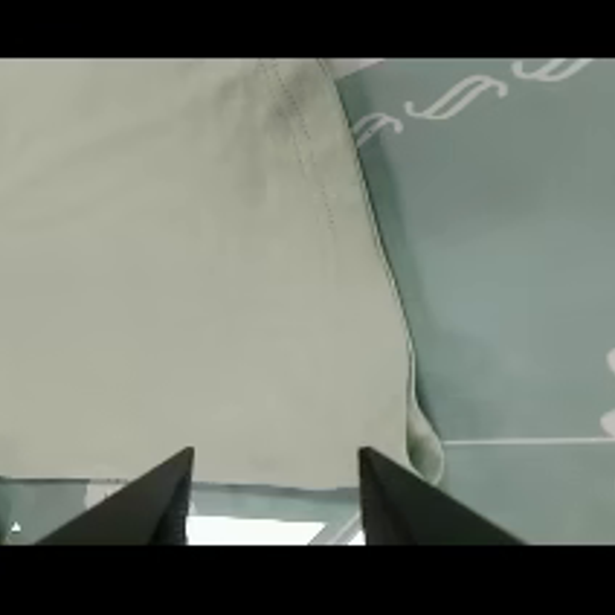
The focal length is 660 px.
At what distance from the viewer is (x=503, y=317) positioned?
0.770 feet

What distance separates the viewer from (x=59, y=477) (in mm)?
411

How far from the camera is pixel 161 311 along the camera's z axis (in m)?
0.32

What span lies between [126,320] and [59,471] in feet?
0.47

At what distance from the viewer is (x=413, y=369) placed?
258 millimetres

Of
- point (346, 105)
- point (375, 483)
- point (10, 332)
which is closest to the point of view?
point (375, 483)

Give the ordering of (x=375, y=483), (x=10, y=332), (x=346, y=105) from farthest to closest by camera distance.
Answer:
(x=10, y=332), (x=346, y=105), (x=375, y=483)

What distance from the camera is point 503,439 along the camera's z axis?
248 millimetres

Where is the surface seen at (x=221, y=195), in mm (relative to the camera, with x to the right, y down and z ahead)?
(-36, -46, 277)

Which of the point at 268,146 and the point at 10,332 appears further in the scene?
the point at 10,332

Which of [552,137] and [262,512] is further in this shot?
[262,512]

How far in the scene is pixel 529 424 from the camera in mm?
241

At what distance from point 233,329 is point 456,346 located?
0.10m

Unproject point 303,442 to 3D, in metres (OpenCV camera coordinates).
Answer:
(-0.002, 0.060, 0.296)

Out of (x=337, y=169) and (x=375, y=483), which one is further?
(x=337, y=169)

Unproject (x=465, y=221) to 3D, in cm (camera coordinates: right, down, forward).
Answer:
(5.4, -2.9, 23.2)

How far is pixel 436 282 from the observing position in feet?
0.80

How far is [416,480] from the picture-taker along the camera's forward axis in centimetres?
16.7

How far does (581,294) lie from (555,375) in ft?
0.10

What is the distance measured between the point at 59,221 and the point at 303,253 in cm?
14.3

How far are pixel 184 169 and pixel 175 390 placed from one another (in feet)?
0.36

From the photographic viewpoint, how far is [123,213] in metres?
0.31

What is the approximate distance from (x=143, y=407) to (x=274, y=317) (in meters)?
0.10
